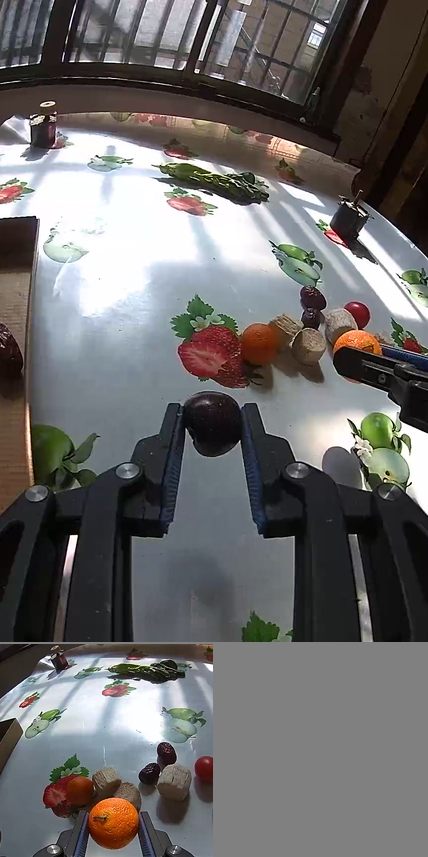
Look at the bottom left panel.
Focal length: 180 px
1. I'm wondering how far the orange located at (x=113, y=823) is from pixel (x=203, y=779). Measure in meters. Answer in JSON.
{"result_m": 0.122}
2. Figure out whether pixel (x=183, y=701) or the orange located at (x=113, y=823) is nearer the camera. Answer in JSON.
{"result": "orange located at (x=113, y=823)"}
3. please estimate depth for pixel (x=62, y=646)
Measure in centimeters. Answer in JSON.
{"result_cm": 121.1}
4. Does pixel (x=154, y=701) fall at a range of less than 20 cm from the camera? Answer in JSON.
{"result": false}
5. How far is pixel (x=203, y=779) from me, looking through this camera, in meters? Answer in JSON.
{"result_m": 0.169}
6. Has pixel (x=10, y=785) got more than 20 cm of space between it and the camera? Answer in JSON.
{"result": true}
